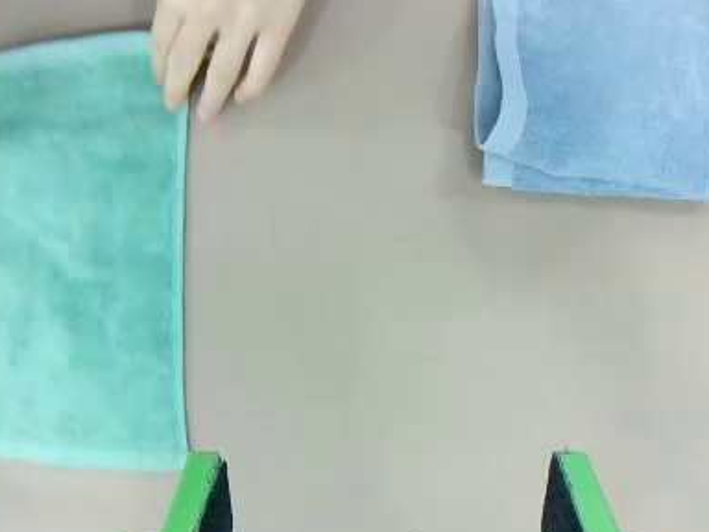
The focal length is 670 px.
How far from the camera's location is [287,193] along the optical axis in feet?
1.532

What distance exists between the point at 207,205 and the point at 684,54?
356 millimetres

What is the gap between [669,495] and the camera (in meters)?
0.466

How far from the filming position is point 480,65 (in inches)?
17.20

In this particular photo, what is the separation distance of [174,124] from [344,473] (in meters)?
0.287

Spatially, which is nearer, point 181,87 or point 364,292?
point 181,87

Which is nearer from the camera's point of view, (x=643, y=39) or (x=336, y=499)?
(x=643, y=39)

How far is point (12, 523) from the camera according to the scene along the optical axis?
0.518m

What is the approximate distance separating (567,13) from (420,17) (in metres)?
0.103

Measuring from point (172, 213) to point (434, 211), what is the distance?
18.8cm

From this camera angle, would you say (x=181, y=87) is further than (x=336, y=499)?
No

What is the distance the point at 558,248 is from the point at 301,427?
0.227 metres

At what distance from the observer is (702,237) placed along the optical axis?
17.51 inches

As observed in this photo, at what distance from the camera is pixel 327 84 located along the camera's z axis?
1.500 ft

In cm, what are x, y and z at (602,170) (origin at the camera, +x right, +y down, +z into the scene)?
(16.7, -6.5, 42.7)

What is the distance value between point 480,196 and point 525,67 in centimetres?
9.5

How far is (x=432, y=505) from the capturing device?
1.583 feet

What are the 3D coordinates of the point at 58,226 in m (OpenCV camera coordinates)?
(-0.229, -0.033, 0.483)

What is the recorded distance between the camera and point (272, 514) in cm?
49.4

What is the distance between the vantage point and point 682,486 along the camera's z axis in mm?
464

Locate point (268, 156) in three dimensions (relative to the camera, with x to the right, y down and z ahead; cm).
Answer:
(-6.0, -7.8, 46.6)
